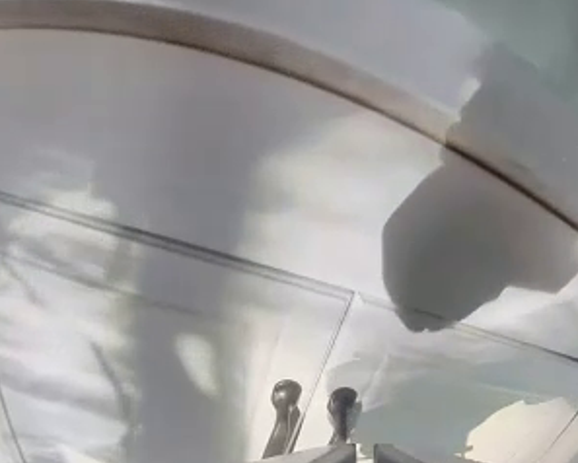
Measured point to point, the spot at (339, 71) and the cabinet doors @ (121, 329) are 167 mm apart.
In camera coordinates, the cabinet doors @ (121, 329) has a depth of 155 mm.
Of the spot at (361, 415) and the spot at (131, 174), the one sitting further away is the spot at (361, 415).
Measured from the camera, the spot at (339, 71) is 114 mm away.
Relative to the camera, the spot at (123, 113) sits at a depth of 134 mm.
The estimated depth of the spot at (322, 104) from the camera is 128 mm.
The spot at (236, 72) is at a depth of 127 mm.
